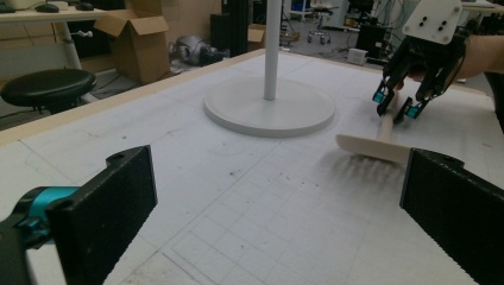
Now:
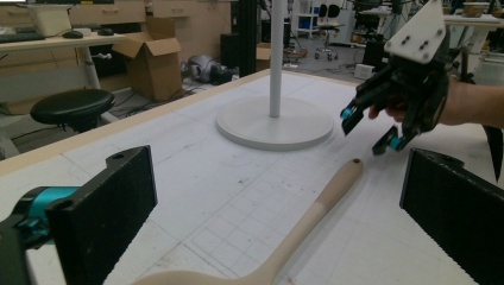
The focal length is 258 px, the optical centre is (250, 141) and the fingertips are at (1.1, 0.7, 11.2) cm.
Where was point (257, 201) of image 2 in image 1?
[251, 197]
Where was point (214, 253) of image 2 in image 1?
[199, 264]
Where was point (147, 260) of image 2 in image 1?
[115, 275]
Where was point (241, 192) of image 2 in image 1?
[233, 187]
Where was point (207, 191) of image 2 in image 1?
[192, 185]
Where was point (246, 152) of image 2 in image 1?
[238, 139]
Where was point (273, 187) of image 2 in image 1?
[270, 180]
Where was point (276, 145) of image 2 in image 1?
[272, 131]
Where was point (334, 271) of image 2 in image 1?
out of view
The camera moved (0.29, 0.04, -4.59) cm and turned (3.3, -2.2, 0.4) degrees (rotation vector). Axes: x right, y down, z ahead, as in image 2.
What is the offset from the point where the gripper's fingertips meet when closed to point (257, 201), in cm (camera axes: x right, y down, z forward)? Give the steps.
Match in image 1: (251, 197)
Lens distortion: small
Corrected for the turn = (251, 197) rotated by (-3.3, 2.2, -0.4) degrees = (261, 213)
Parallax in y = 213 - 201 = 12 px
Pixels from centre = 213 - 141 = 72 px
Depth = (focal length × move down - pixels from centre × move ahead) / parallax = (258 × 0.04 - 72 × (-4.59)) / 12 = (10.32 - (-330.48)) / 12 = 340.8 / 12 = 28.4 cm
Right of the camera = (x - centre x) × depth / focal length = (257 - 250) × 28.4 / 258 = 0.8 cm
Down from the camera = (y - centre y) × depth / focal length = (201 - 141) × 28.4 / 258 = 6.6 cm
From the fingertips = (right, down, depth) - fingertips = (0.8, 6.6, 28.4) - (1.1, 0.7, 11.2) = (-0.3, 5.9, 17.2) cm
Is that point where the fingertips would close? no
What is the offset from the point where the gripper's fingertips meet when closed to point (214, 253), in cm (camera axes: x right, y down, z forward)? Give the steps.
Match in image 1: (199, 264)
Lens distortion: small
Corrected for the turn = (199, 264) rotated by (-3.3, 2.2, -0.4) degrees = (209, 282)
Parallax in y = 282 - 253 = 29 px
Pixels from centre = 282 - 141 = 141 px
Depth = (focal length × move down - pixels from centre × move ahead) / parallax = (258 × 0.04 - 141 × (-4.59)) / 29 = (10.32 - (-647.19)) / 29 = 657.51 / 29 = 22.7 cm
Right of the camera = (x - centre x) × depth / focal length = (214 - 250) × 22.7 / 258 = -3.2 cm
Down from the camera = (y - centre y) × depth / focal length = (253 - 141) × 22.7 / 258 = 9.9 cm
From the fingertips = (right, down, depth) - fingertips = (-3.2, 9.9, 22.7) - (1.1, 0.7, 11.2) = (-4.3, 9.2, 11.5) cm
Is that point where the fingertips would close? no
